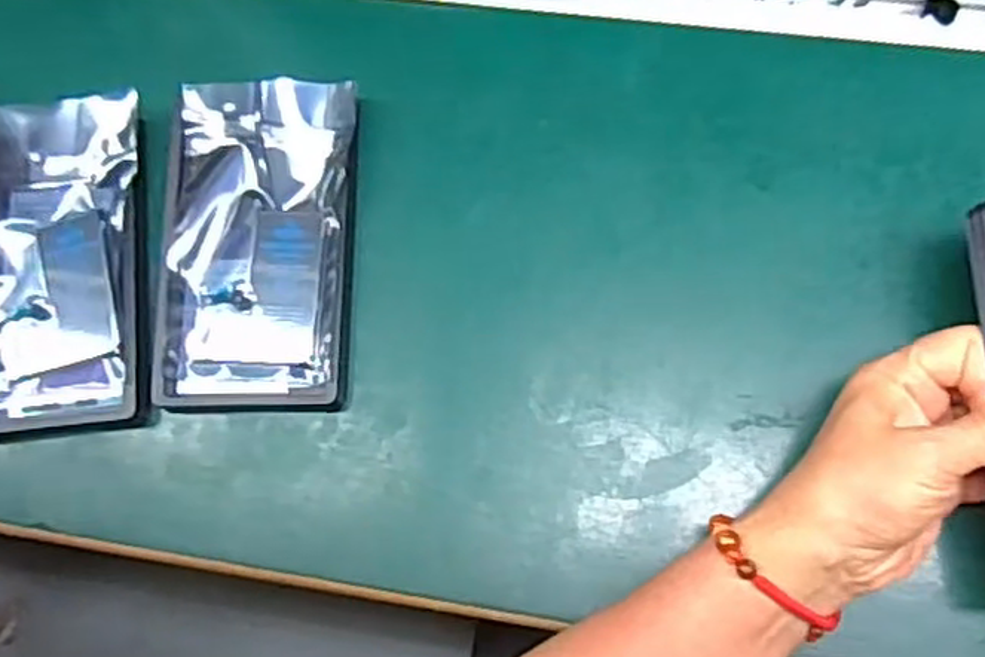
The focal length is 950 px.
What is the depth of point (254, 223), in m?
0.463
